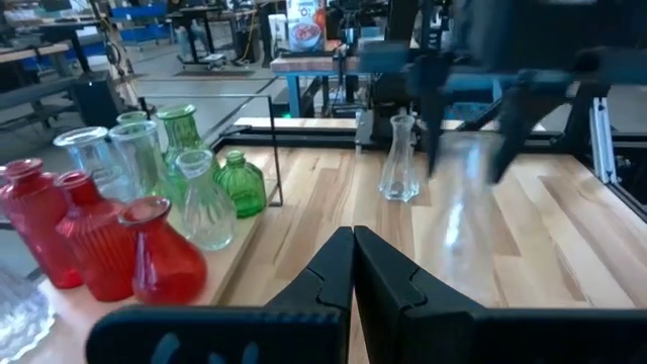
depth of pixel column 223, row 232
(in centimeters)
37.8 cm

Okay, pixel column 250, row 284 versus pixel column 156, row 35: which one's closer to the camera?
pixel column 250, row 284

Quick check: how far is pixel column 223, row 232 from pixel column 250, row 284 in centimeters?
7.3 cm

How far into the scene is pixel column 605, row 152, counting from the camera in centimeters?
56.1 cm

